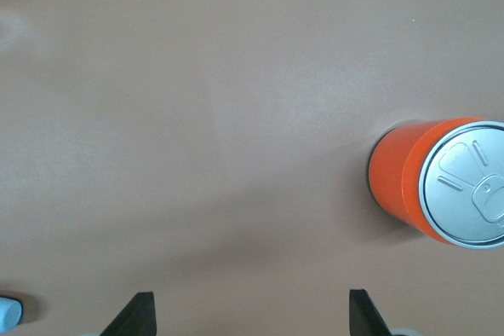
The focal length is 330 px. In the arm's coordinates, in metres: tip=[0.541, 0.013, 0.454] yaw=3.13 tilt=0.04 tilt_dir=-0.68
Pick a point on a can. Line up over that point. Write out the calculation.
Can: at (461, 178)
Spot straight below the gripper: (274, 184)
Gap right in the image ≈ 0.243 m
Gap up in the image ≈ 0.029 m
Image right, in the arm's axes = (cos(yaw), sin(yaw)) = (cos(3.13), sin(3.13)) = (-1.000, 0.012)
Image up, in the arm's axes = (-sin(yaw), cos(yaw)) = (-0.012, -1.000)
Move = gap right · image right + gap up · image up = 0.243 · (-1.000, 0.012) + 0.029 · (-0.012, -1.000) = (-0.243, -0.026) m
Target = tip + move = (0.541, 0.013) + (-0.243, -0.026) = (0.298, -0.013) m
Length of the move = √((-0.243)² + (-0.026)²) = 0.244 m
Already lined up (within 0.02 m)? 0.244 ≥ 0.02, so no
